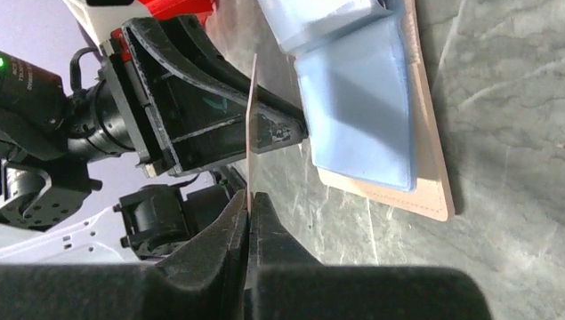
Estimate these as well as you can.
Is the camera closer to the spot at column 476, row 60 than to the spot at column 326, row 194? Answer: Yes
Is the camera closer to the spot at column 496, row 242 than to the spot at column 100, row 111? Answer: Yes
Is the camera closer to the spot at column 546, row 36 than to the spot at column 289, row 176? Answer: Yes
